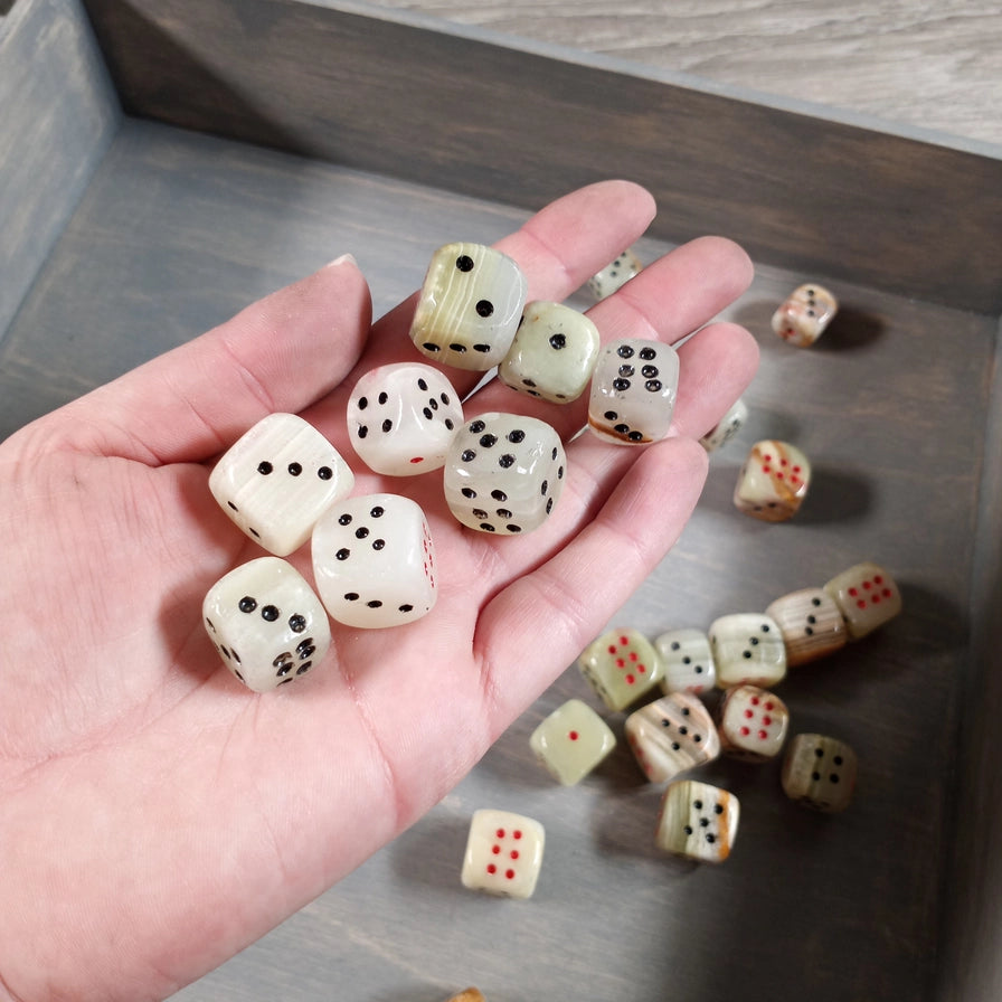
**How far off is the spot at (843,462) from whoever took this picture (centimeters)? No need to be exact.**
40cm

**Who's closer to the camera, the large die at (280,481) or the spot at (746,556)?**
The large die at (280,481)

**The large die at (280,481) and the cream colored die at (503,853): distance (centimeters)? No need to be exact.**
9cm

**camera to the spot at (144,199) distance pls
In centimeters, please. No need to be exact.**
44cm

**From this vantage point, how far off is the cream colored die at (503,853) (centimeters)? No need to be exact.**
34cm

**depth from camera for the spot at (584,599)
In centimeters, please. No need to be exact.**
32cm

